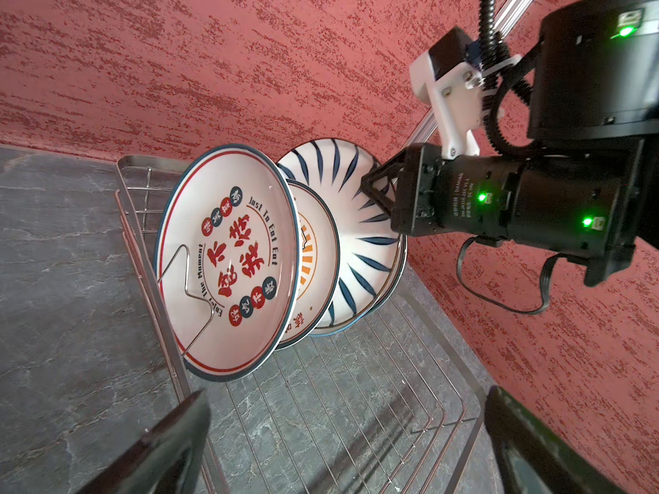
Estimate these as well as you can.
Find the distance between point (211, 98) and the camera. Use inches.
17.7in
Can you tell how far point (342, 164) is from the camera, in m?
0.320m
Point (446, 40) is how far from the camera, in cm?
20.6cm
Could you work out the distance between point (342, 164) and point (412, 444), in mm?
359mm
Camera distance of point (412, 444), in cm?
37.4cm
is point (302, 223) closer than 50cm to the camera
Yes
